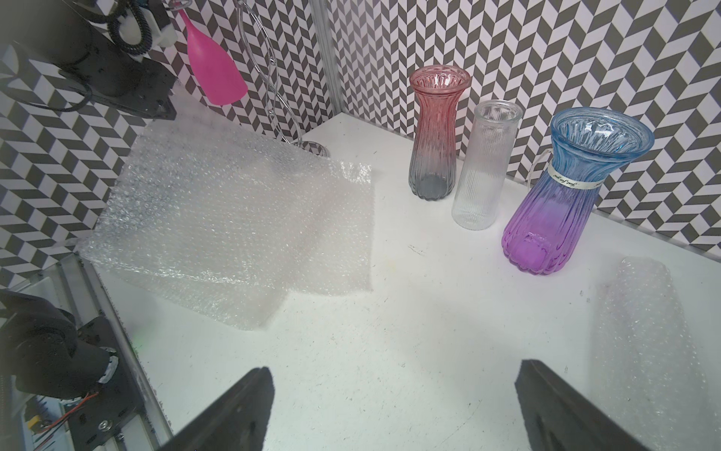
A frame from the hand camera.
Q1. Is the gap between the gripper fingertips and the vase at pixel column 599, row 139 at most 60 centimetres, measured in a straight line? Reply YES or NO.
A1. YES

Q2. If the gripper moves 20 centimetres forward, will its fingertips overshoot the bubble wrap at pixel column 649, row 390? Reply YES or NO.
A2. YES

Q3. gripper needs to line up with the bubble wrap at pixel column 649, row 390. which way should it move sideways, left or right?
A3. right

